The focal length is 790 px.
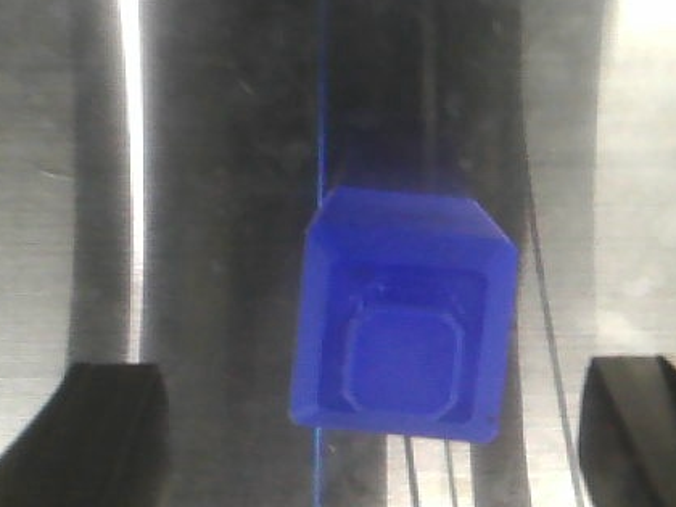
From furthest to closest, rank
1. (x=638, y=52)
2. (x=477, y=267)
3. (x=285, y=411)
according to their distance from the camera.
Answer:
(x=285, y=411) → (x=638, y=52) → (x=477, y=267)

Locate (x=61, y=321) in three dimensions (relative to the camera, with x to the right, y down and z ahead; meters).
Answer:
(-0.080, 0.019, 0.240)

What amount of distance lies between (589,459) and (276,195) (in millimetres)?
138

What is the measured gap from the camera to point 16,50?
227 millimetres

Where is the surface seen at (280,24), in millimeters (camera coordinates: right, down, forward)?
(-16, -64, 222)

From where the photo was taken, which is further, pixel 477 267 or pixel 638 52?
pixel 638 52

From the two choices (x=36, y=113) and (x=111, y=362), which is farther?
(x=111, y=362)

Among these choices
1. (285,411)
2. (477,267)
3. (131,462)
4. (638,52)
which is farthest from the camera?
(285,411)

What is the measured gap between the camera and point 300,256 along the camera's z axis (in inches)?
9.19

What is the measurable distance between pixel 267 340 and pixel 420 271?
8.1 centimetres

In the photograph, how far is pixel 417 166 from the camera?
0.742ft

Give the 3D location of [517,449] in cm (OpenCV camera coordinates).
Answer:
(5.3, 5.8, 24.1)

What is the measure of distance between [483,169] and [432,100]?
25 mm

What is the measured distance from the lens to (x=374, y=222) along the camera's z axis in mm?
177

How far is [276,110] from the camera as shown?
0.226m

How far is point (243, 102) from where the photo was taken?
22.6 centimetres

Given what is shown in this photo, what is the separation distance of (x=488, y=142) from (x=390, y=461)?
0.099 m

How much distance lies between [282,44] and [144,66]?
40mm

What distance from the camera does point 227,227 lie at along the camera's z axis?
23.3cm

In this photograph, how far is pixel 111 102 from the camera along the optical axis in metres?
0.228

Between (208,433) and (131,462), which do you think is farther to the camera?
(208,433)

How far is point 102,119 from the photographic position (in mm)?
229

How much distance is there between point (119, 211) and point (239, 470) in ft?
0.278
